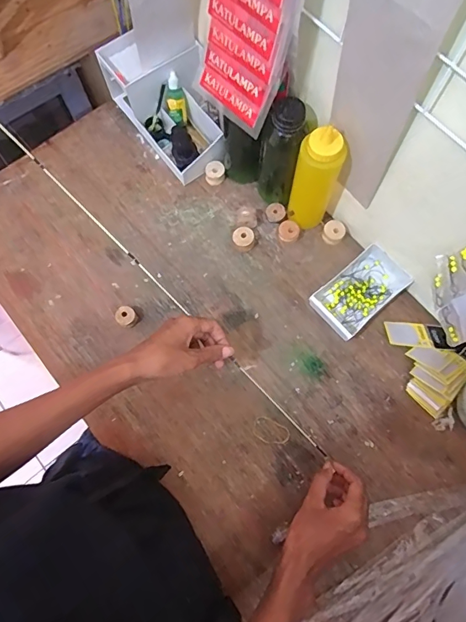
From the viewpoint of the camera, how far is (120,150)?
762 mm

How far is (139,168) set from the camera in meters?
0.75

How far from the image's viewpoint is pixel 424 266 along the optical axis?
62.2 cm

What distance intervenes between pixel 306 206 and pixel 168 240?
22.5 cm

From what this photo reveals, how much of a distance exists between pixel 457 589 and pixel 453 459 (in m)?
0.15

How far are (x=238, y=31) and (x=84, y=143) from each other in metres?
0.37

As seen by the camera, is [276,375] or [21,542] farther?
[276,375]

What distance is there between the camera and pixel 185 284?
0.68 m

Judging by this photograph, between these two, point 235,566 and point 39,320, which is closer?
point 235,566

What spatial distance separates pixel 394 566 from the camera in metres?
0.56

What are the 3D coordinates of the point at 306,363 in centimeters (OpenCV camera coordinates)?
(10.8, 7.8, 65.0)

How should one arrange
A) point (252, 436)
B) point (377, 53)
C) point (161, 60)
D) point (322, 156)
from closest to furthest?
1. point (377, 53)
2. point (322, 156)
3. point (252, 436)
4. point (161, 60)

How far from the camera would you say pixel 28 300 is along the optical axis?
67.8 cm

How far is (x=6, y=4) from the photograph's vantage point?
2.457 ft

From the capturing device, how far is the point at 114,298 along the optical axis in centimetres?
68.5

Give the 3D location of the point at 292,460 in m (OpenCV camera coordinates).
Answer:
(0.083, 0.209, 0.613)

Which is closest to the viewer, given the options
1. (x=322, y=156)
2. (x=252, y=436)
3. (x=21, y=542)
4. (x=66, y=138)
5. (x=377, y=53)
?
(x=21, y=542)

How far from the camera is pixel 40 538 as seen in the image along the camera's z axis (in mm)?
313

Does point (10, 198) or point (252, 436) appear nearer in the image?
point (252, 436)

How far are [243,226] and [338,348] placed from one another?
242 millimetres

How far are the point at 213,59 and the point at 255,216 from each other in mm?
232

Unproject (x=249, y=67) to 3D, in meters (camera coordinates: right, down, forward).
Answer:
(0.020, -0.289, 0.520)

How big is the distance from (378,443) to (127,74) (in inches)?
28.30
